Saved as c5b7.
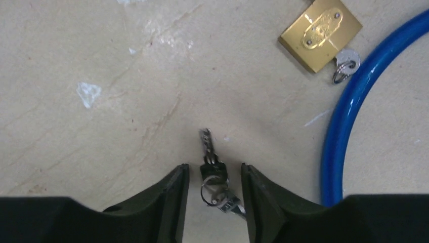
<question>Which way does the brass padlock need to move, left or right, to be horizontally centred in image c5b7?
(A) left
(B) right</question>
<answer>A</answer>
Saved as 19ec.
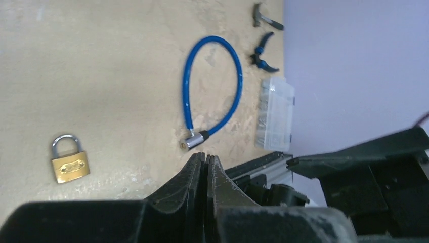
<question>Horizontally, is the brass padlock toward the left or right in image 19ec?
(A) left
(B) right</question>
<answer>A</answer>
